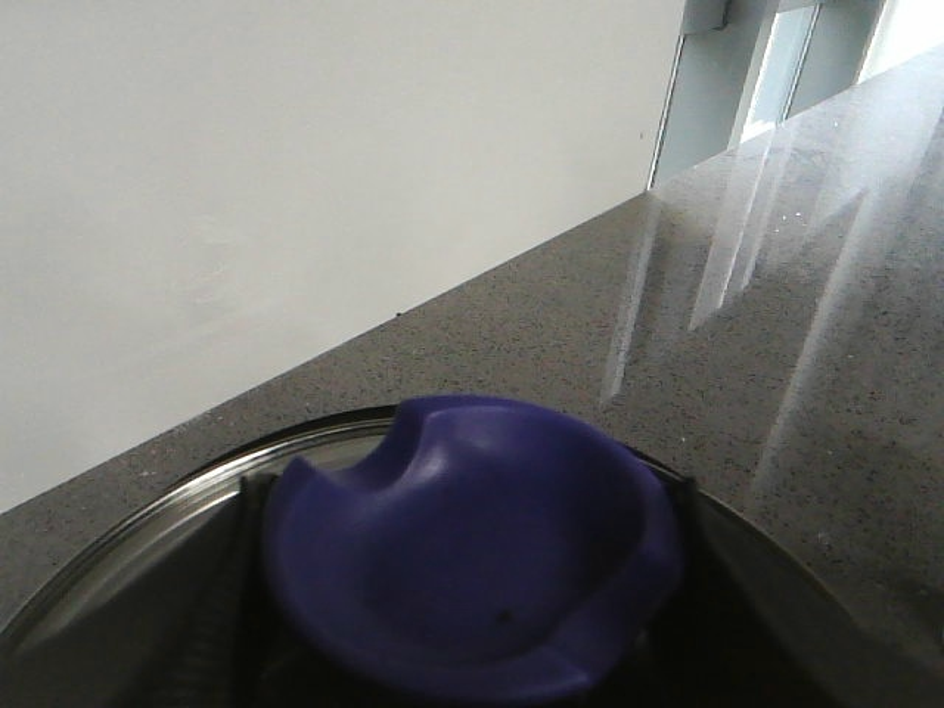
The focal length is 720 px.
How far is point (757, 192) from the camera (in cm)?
74.0
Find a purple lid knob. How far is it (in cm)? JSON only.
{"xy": [493, 556], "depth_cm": 10.1}
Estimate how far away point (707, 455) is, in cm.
41.1
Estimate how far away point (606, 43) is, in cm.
57.4
